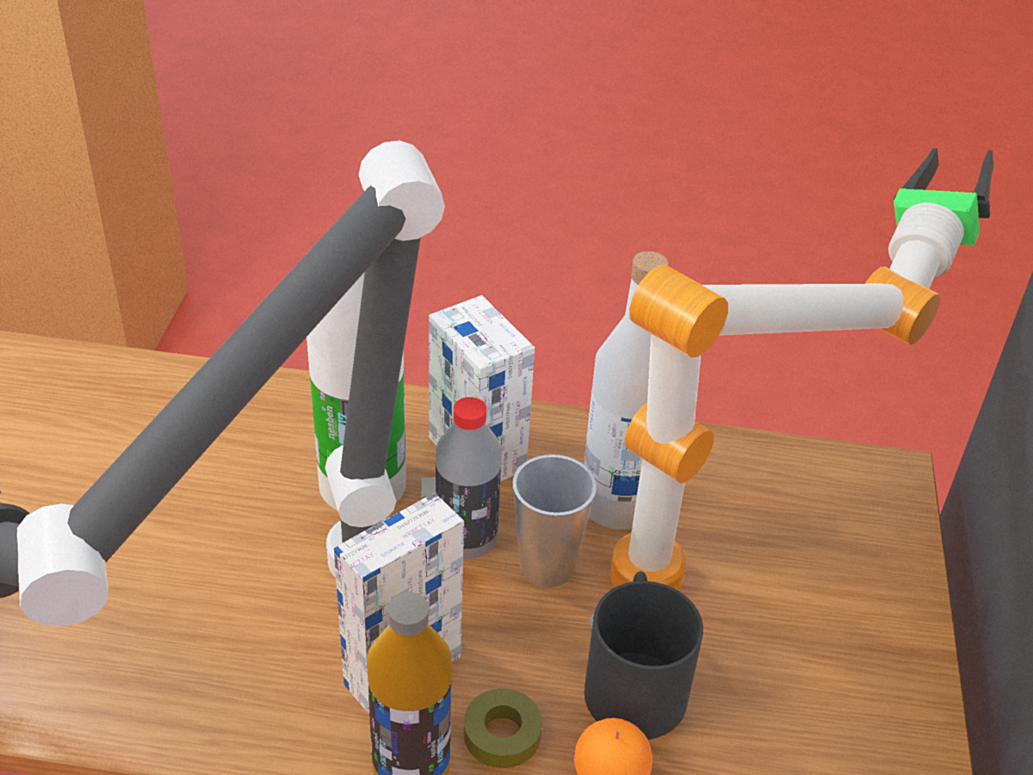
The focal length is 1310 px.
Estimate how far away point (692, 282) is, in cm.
101.1
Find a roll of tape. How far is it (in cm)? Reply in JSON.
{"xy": [497, 746], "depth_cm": 109.1}
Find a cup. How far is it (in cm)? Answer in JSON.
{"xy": [551, 531], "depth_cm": 117.8}
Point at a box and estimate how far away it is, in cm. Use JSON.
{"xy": [394, 568], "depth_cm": 103.0}
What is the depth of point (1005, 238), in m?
3.147
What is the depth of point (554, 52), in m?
3.751
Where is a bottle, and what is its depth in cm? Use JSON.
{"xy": [471, 474], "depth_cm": 118.8}
